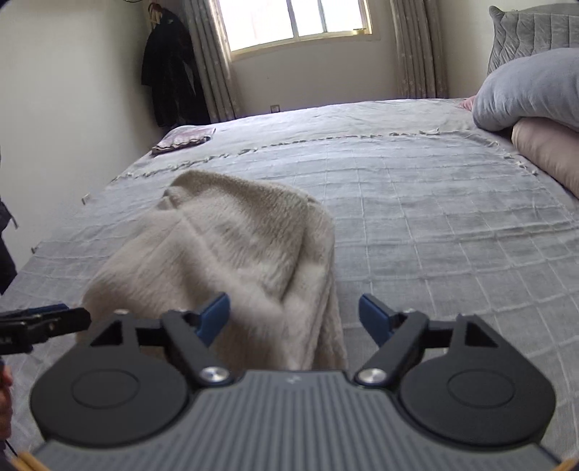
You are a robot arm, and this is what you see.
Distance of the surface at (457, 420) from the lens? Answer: Close to 3.6cm.
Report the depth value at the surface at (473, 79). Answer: Estimated at 141.0cm.
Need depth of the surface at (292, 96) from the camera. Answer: Close to 218.7cm.
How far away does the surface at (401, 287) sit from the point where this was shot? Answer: Around 29.8cm.
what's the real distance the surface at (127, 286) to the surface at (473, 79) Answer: Straight line: 226.1cm.
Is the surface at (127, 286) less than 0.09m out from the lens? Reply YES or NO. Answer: NO
